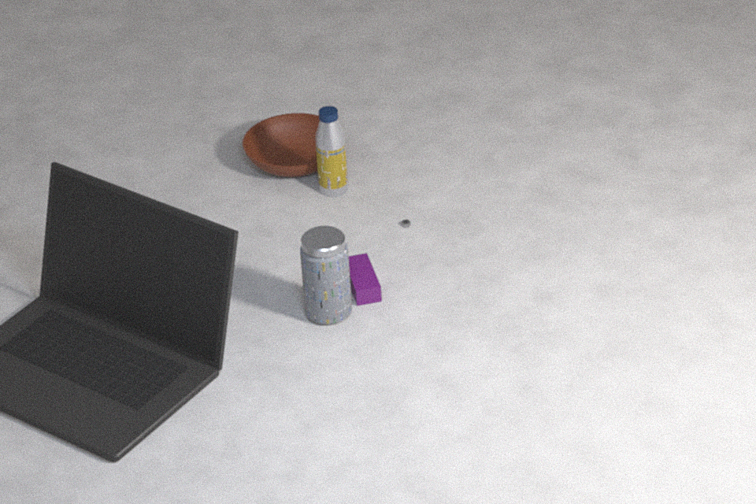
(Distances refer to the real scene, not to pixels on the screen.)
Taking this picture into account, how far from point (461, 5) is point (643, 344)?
40.54 inches

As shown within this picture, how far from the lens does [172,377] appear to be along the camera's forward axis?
3.19m

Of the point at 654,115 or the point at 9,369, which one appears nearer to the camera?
the point at 9,369

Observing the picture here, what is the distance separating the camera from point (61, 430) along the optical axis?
3.11 m

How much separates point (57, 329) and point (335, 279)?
41.6cm

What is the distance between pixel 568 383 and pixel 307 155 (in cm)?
71.6

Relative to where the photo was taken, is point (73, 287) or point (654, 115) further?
point (654, 115)

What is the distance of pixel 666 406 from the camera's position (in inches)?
122.42

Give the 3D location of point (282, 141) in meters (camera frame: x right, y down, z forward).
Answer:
(-0.156, -0.180, 3.693)

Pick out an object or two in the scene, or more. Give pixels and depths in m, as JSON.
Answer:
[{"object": "block", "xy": [364, 280], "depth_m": 3.336}, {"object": "bottle", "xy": [331, 153], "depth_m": 3.523}]

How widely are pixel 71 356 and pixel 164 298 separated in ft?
0.52

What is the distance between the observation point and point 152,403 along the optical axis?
3.15 meters

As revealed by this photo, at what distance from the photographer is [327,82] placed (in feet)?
12.65

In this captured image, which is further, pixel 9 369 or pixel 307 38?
pixel 307 38

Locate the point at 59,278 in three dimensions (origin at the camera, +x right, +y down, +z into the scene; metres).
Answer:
(-0.469, 0.039, 3.342)

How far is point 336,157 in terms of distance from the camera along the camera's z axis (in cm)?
352.8

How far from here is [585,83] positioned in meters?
3.81

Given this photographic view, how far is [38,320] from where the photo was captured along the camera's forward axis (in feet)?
10.89
